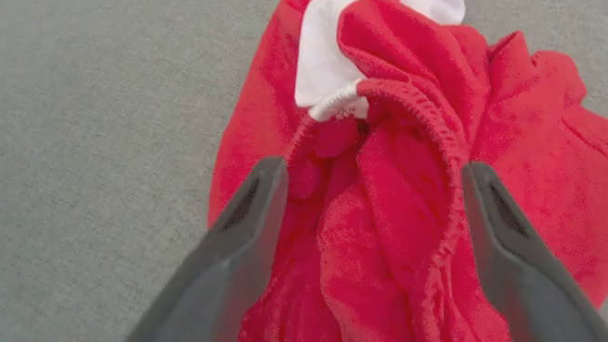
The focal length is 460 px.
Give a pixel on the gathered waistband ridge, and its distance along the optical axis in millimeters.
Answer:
[411,117], 162 millimeters

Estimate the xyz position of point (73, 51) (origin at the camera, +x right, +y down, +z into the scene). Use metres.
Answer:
(-0.166, -0.087, 0.343)

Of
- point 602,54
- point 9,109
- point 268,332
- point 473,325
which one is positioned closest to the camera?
point 473,325

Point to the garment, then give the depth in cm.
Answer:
(402,169), 16.3 cm

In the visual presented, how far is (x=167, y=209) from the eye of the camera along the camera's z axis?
237 mm

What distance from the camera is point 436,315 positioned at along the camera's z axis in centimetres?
13.5

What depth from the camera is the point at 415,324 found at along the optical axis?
0.446 feet

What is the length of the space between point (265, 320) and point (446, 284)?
0.071 meters

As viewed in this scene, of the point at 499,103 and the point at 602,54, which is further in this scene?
the point at 602,54

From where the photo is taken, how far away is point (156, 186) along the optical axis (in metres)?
0.247

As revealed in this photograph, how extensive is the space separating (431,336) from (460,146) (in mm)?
66

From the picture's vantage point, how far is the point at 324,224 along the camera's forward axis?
0.164 meters

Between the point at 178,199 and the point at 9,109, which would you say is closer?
the point at 178,199

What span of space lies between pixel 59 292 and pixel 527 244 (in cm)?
22.0

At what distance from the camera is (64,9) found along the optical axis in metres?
0.386

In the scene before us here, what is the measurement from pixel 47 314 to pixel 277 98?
5.72 inches

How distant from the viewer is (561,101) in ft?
0.601

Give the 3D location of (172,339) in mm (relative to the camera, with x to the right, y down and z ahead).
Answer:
(-18, 24, 70)

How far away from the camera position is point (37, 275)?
24.1cm
